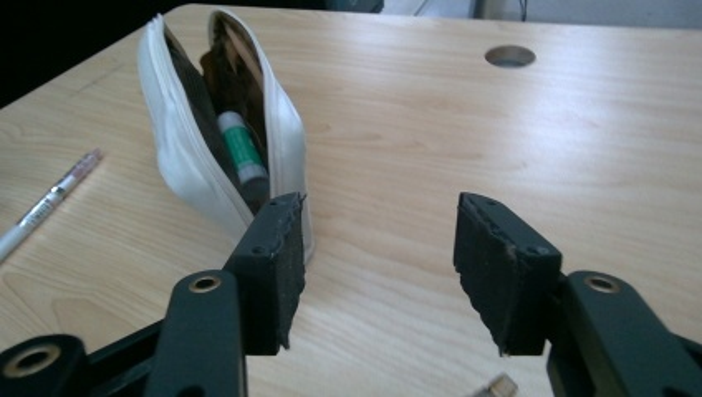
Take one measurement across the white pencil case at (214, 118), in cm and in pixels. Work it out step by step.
Real span ≈ 6.9 cm
Edges: (157, 150), (279, 82)
Span in the image = sqrt((279 - 157)^2 + (150 - 82)^2) = 140 px
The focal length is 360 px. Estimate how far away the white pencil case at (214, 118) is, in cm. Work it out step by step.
Distance = focal length * real span / span in the image = 360 * 6.9 / 140 = 17.7 cm
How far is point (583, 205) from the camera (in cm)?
23.8
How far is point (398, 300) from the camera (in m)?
0.21
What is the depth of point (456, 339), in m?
0.19
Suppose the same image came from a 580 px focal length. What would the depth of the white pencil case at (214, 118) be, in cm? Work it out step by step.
Distance = focal length * real span / span in the image = 580 * 6.9 / 140 = 28.6 cm
